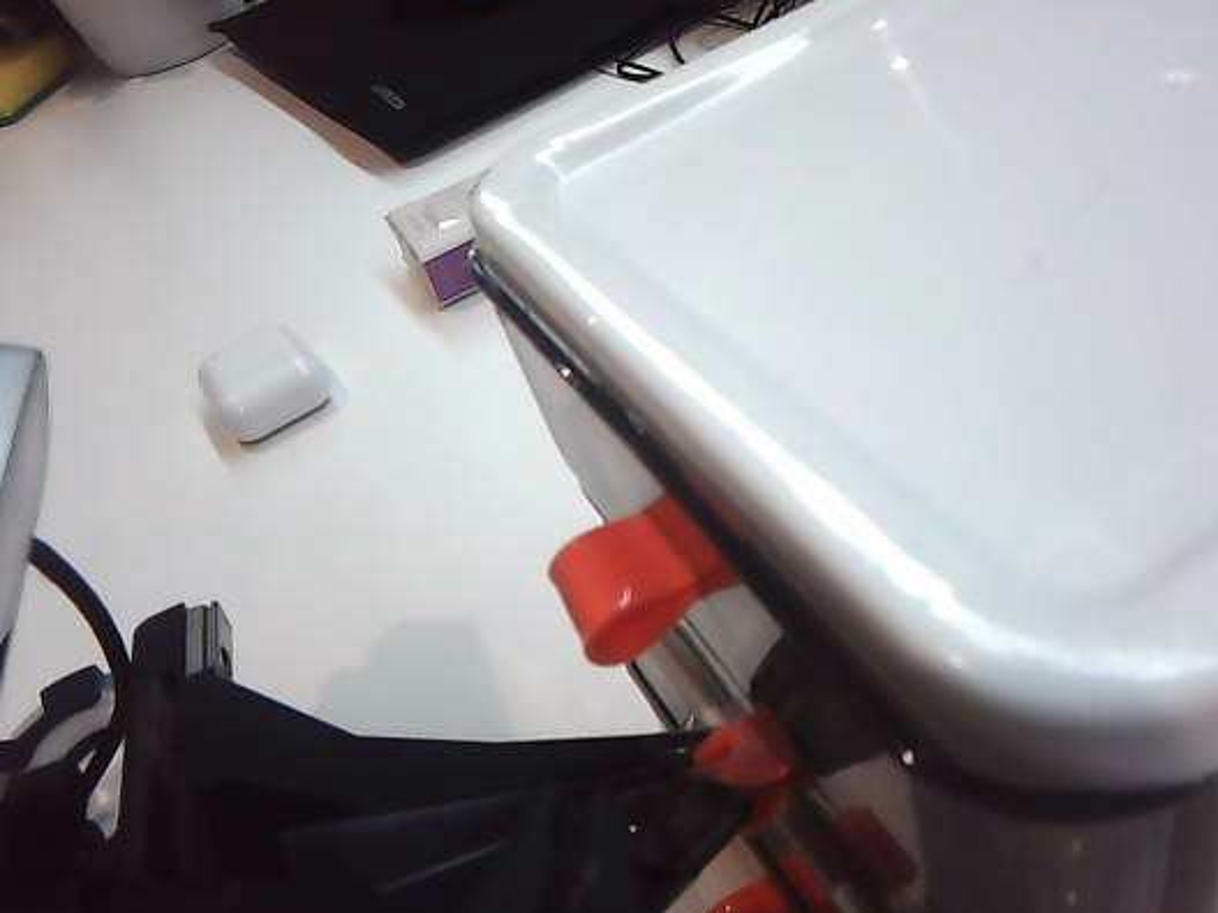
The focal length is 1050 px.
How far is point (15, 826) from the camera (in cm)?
16.3
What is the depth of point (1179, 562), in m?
0.084
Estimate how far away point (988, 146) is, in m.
0.141
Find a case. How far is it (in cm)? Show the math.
Pixel: (264, 382)
Endpoints: (210, 414), (316, 353)
Apparent size = √((316 - 210)² + (414 - 353)²) = 122 px
Actual size ≈ 4.6 cm
Depth = focal length × actual size / apparent size = 1050 × 4.6 / 122 = 39.6 cm
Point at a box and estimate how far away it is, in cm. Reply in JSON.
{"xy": [440, 243], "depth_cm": 43.9}
